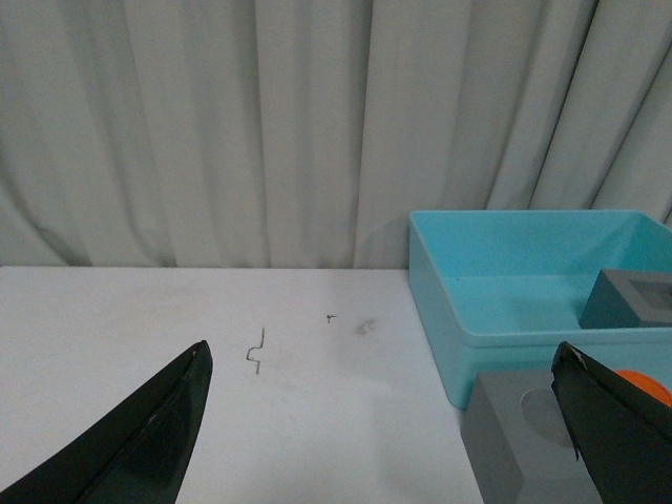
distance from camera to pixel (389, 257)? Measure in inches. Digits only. 23.1
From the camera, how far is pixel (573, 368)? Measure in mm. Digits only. 92
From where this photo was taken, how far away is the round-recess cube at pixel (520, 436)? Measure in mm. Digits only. 279
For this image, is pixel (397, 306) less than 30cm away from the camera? nope
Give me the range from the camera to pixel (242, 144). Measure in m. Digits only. 0.490
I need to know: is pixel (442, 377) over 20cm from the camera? yep
